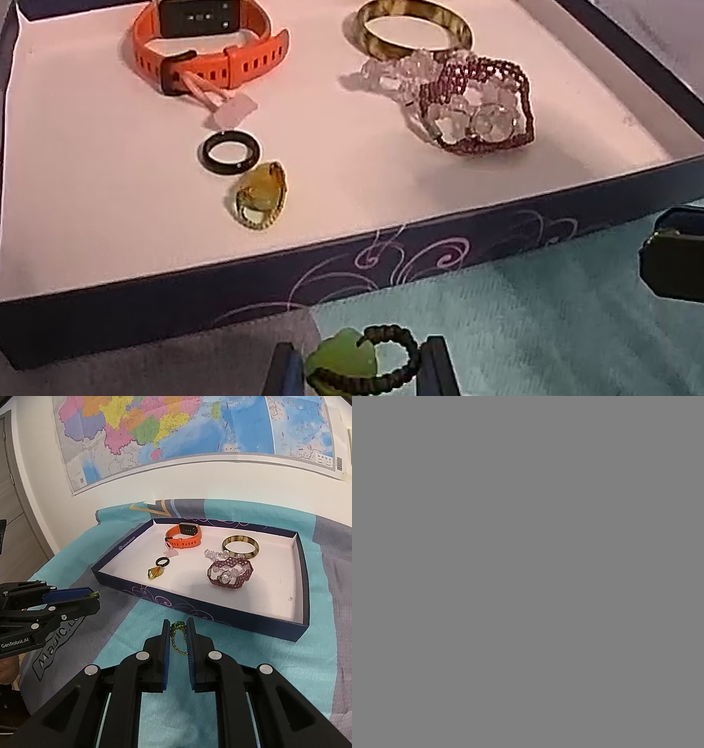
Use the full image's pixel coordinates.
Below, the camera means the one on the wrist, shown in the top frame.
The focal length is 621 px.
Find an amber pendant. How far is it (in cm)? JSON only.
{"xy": [259, 195], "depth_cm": 21.1}
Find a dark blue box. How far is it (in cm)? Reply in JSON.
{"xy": [248, 292], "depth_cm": 17.5}
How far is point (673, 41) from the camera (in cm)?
36.1
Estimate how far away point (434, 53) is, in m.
0.290
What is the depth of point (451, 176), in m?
0.244
